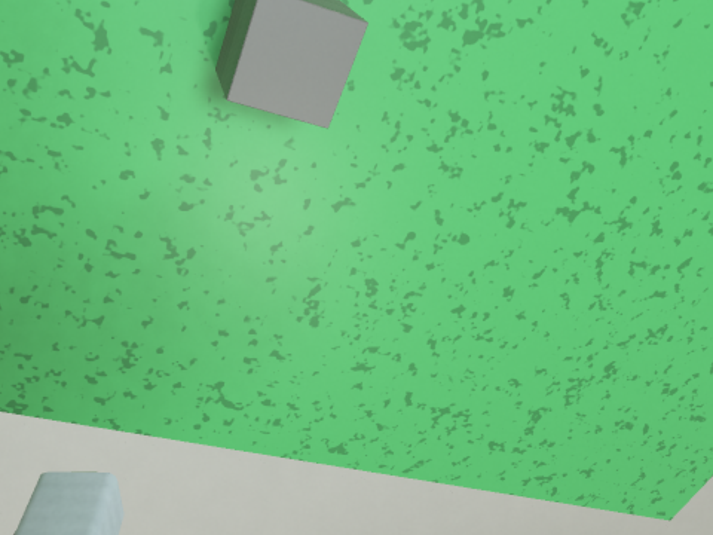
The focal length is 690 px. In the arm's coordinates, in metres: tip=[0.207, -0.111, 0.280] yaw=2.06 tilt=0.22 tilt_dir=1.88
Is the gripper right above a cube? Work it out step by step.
Cube: pixel (288, 49)
Spot straight below the gripper: (247, 74)
Gap right in the picture ≈ 0.015 m
Gap up in the picture ≈ 0.008 m
Picture right, in the arm's axes = (cos(yaw), sin(yaw)) = (cos(2.06), sin(2.06)) = (-0.470, 0.883)
Picture up, in the arm's axes = (-sin(yaw), cos(yaw)) = (-0.883, -0.470)
Move = gap right × picture right + gap up × picture up = 0.015 × (-0.470, 0.883) + 0.008 × (-0.883, -0.470) = (-0.014, 0.009) m
New position = tip + move = (0.207, -0.111) + (-0.014, 0.009) = (0.193, -0.102) m
Length of the move = √((-0.014)² + 0.009²) = 0.017 m
Lined up (within 0.02 m)? 0.017 < 0.02, so yes
